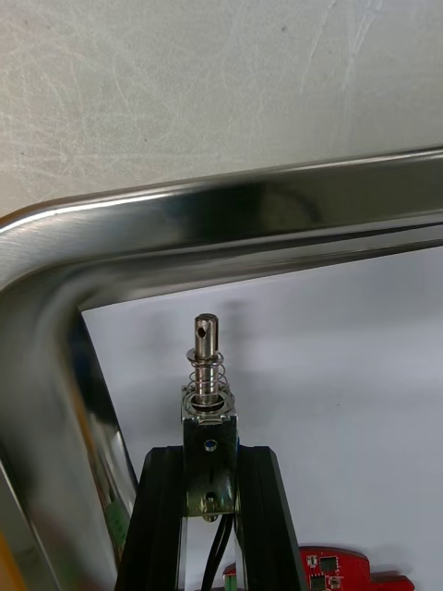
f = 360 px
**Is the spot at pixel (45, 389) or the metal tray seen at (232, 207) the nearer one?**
the metal tray seen at (232, 207)

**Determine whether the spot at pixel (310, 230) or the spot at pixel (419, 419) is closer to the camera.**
the spot at pixel (310, 230)

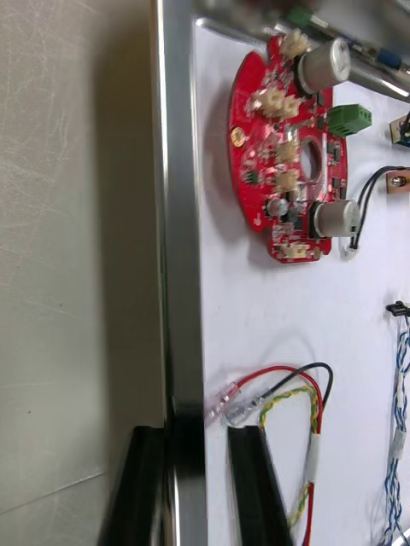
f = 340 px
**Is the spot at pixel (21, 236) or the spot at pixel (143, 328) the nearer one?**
the spot at pixel (21, 236)

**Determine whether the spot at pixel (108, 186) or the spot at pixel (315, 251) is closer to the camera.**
the spot at pixel (108, 186)

